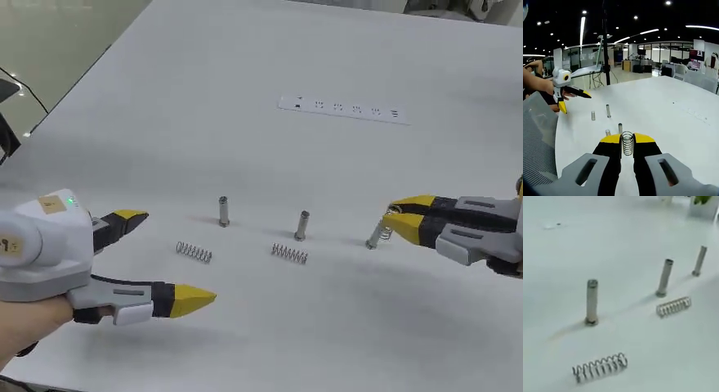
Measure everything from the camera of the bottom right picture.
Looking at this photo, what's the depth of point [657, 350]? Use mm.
211 mm
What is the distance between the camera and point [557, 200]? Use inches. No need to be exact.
30 in
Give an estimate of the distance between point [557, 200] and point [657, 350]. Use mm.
777 mm
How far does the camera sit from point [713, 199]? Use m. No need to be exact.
0.73 m
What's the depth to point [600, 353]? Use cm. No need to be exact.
20 cm
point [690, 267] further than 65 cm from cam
no
